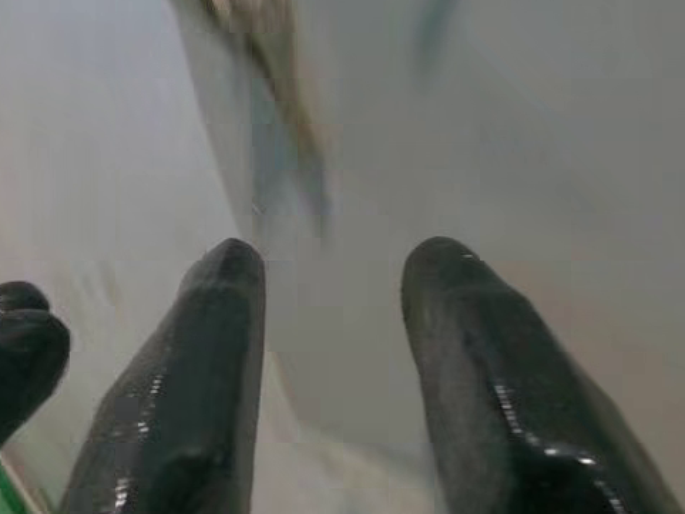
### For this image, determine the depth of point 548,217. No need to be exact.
about 95 millimetres

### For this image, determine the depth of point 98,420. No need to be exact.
about 63 millimetres

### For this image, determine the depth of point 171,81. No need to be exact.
about 173 millimetres

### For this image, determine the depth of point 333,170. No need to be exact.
about 133 millimetres

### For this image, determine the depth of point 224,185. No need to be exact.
about 175 millimetres

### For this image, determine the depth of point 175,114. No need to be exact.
about 180 millimetres

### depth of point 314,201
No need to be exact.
about 144 millimetres

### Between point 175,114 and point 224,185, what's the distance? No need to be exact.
about 30 millimetres

